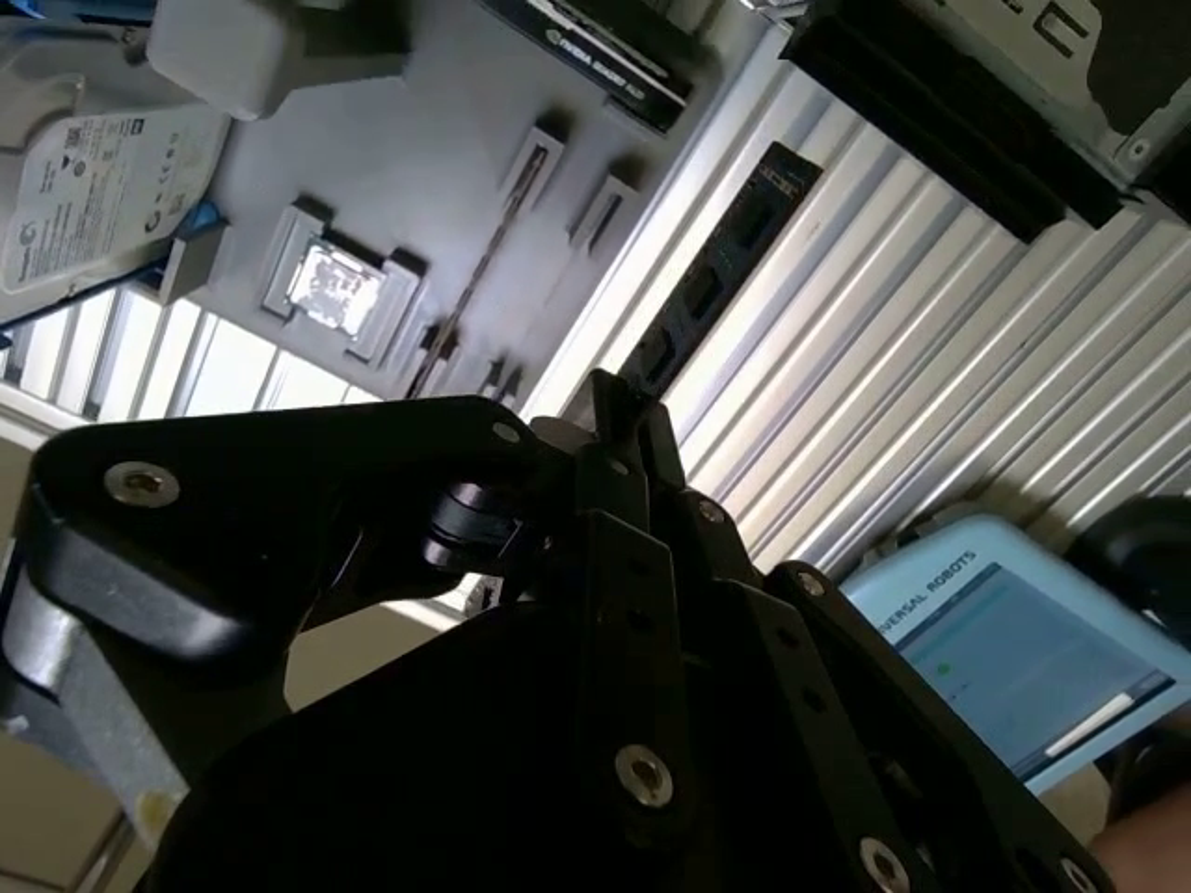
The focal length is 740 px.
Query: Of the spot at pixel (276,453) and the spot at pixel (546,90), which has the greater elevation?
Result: The spot at pixel (276,453)
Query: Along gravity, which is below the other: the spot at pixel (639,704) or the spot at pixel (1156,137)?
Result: The spot at pixel (1156,137)
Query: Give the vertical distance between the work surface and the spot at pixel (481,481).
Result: Around 9.9 inches
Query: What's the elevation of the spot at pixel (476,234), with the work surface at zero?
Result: Around 0.0 inches
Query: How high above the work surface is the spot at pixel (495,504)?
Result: Around 10.0 inches
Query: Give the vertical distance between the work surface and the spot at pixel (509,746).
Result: Around 11.5 inches
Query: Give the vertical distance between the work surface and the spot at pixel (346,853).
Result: Around 12.1 inches
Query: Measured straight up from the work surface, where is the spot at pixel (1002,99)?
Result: Around 5.9 inches
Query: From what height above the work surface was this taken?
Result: Around 13.3 inches
